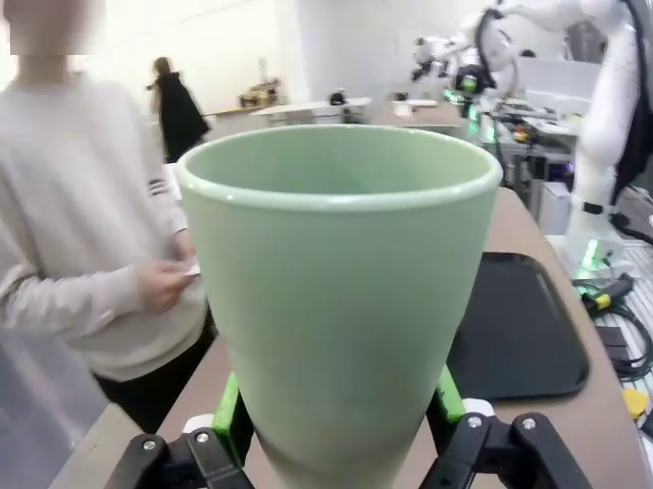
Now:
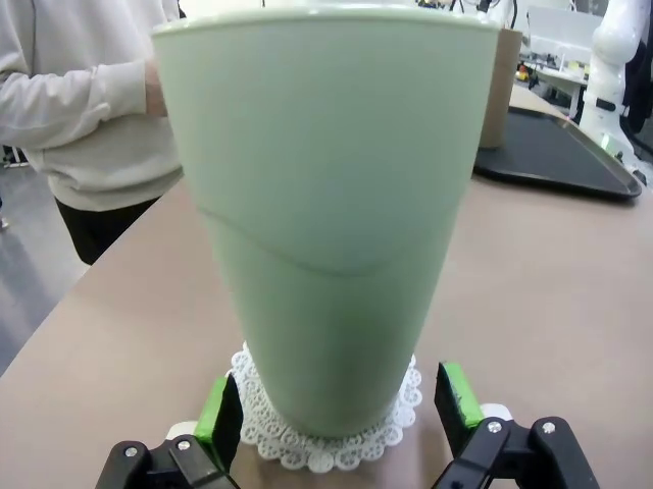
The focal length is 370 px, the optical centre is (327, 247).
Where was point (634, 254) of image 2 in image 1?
hidden
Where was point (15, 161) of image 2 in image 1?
hidden
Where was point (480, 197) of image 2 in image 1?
hidden
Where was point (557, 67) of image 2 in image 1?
[555, 121]
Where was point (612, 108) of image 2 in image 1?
[600, 210]
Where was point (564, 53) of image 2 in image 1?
[561, 106]
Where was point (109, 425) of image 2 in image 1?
out of view
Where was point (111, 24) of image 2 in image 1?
[99, 228]
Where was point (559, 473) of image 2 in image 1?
on the gripper
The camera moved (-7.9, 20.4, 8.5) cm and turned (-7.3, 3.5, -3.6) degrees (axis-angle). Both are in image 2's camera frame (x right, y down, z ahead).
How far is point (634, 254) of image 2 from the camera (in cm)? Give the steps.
In image 1: hidden, so can't triangulate
Estimated depth ≈ 25.2 cm
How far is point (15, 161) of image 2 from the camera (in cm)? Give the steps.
In image 1: hidden, so can't triangulate
Estimated depth ≈ 298.8 cm
